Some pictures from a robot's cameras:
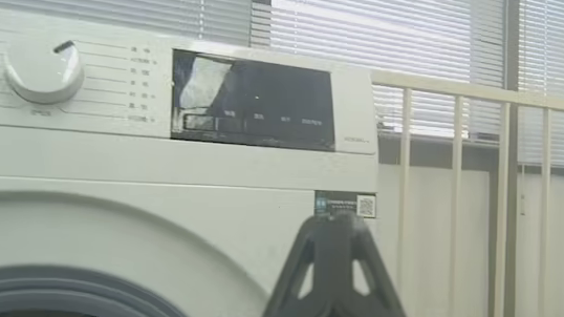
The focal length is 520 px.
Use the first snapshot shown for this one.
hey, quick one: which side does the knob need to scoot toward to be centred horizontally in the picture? Right
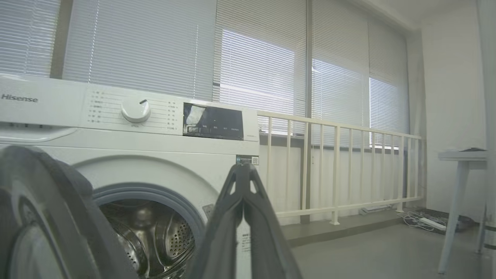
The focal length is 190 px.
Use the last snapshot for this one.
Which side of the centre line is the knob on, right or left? Left
